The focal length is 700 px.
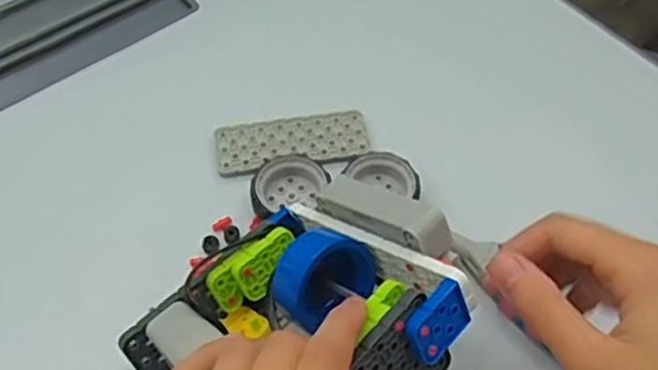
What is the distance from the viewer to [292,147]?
1.495 ft

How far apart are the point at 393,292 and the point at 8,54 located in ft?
1.271

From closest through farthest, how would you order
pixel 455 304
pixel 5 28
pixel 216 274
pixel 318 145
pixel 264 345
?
pixel 264 345 < pixel 455 304 < pixel 216 274 < pixel 318 145 < pixel 5 28

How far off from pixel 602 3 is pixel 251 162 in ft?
4.091

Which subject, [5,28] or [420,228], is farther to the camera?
[5,28]

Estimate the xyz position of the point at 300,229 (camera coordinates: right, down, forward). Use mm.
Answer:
(-16, 24, 384)

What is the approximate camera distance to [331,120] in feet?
1.539

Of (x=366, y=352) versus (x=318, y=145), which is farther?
(x=318, y=145)

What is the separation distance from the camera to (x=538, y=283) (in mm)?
293

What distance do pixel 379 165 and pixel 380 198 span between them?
100mm

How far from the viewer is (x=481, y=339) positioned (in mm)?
377

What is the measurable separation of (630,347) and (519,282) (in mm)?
49

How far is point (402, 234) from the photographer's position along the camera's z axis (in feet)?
1.069

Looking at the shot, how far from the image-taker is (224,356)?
27.1 centimetres

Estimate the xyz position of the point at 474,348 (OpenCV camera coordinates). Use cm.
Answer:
(7.8, 8.8, 37.6)

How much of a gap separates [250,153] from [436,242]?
0.565 ft

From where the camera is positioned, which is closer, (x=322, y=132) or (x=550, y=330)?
(x=550, y=330)

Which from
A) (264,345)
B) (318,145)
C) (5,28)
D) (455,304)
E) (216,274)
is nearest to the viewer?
(264,345)

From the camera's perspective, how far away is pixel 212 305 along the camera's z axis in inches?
14.18

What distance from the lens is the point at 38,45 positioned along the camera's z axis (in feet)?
1.776

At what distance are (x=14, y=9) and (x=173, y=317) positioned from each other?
353mm

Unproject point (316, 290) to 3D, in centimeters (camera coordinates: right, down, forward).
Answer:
(-0.6, 5.1, 33.8)

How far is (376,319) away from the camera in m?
0.290
